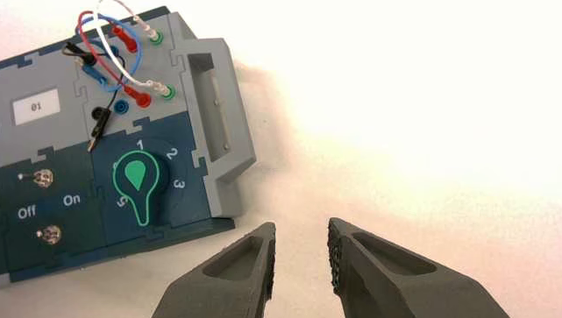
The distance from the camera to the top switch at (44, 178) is 0.351 m.
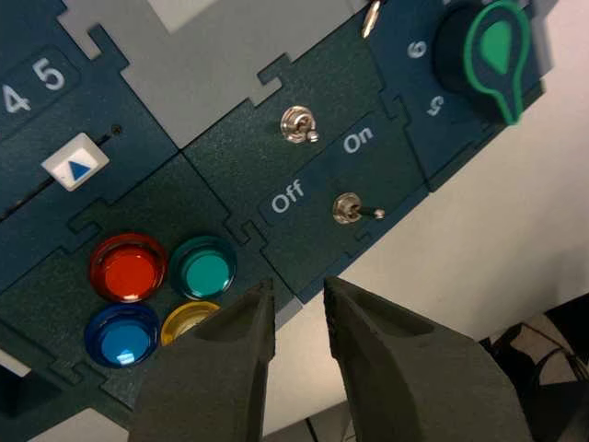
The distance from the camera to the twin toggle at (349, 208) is 0.219 m.
